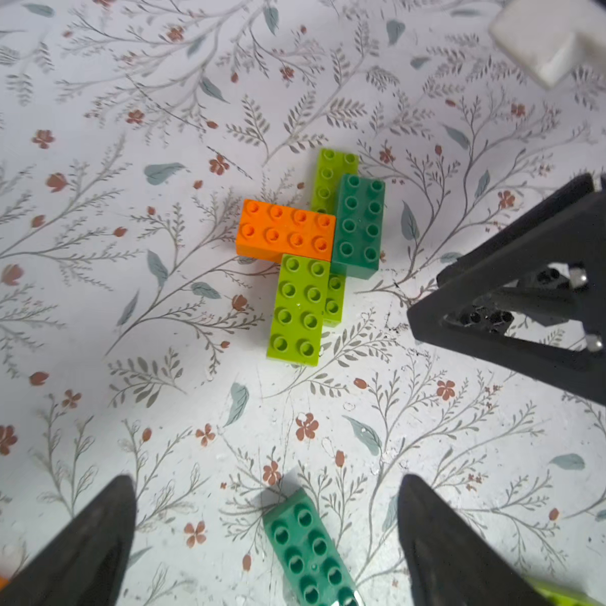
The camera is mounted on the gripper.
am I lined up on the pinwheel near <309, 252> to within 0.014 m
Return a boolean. false
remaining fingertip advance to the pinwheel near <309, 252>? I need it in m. 0.155 m
